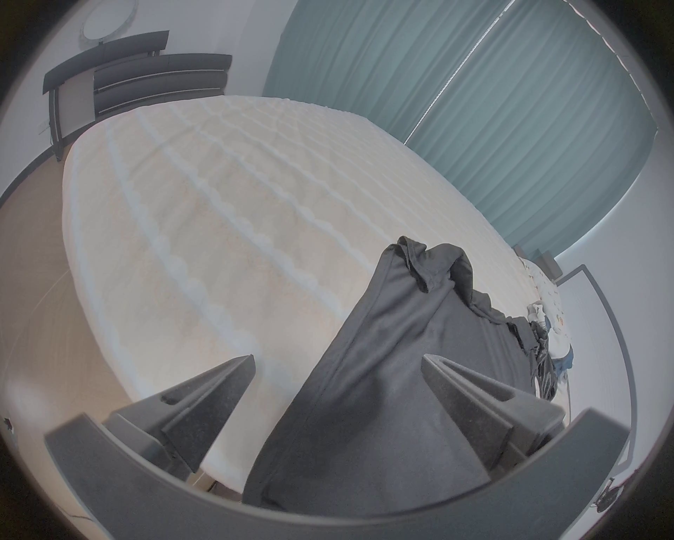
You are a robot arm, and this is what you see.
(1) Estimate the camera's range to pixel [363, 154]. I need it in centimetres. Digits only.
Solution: 44.1
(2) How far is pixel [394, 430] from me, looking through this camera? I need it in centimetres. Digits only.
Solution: 11.7
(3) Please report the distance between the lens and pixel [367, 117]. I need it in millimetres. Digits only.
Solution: 1236
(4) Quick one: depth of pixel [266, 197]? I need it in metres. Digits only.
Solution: 0.203
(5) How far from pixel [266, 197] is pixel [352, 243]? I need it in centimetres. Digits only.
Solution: 12.0
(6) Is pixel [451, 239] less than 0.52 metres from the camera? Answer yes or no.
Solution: Yes.
